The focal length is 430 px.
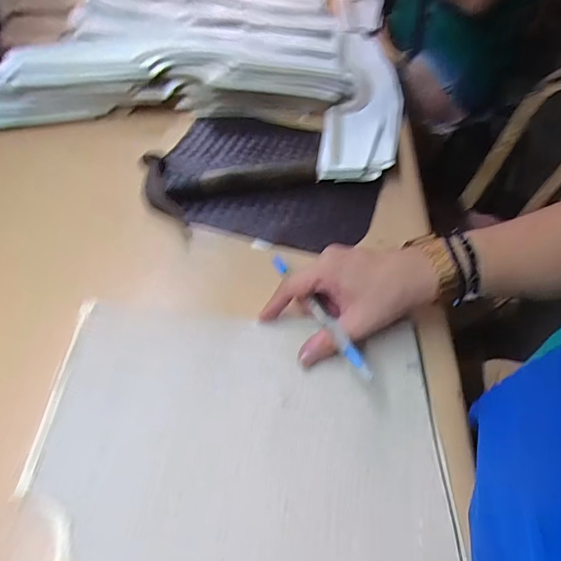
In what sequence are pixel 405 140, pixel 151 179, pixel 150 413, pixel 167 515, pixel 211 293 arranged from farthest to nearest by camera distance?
pixel 405 140
pixel 151 179
pixel 211 293
pixel 150 413
pixel 167 515

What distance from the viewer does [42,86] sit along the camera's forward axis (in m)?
0.564

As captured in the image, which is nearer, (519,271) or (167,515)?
(167,515)

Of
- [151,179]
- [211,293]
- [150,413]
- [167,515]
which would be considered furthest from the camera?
[151,179]

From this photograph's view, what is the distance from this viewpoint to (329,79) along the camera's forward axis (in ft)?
2.050

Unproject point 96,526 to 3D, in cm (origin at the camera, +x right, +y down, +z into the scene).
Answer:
(-11.7, 15.7, 27.1)

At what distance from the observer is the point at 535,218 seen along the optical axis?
0.347 meters

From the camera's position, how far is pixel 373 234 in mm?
468

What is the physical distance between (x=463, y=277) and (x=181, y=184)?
0.311m

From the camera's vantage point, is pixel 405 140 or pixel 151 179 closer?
pixel 151 179

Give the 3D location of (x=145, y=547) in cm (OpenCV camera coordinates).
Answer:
(-8.4, 16.8, 26.5)

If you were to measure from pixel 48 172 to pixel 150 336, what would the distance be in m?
0.329

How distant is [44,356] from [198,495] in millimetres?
198

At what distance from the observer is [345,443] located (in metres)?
0.310

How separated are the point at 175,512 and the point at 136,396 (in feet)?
0.306

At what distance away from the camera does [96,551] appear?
0.262 m

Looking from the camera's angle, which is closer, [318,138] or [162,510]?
[162,510]

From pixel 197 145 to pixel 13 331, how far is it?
0.308 metres

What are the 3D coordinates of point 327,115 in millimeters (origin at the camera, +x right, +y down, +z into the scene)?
(65, -227, 601)

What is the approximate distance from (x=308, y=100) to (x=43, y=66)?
34.2 centimetres

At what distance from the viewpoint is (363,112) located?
24.16 inches

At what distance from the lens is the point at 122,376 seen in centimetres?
34.6

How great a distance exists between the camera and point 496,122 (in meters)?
1.058
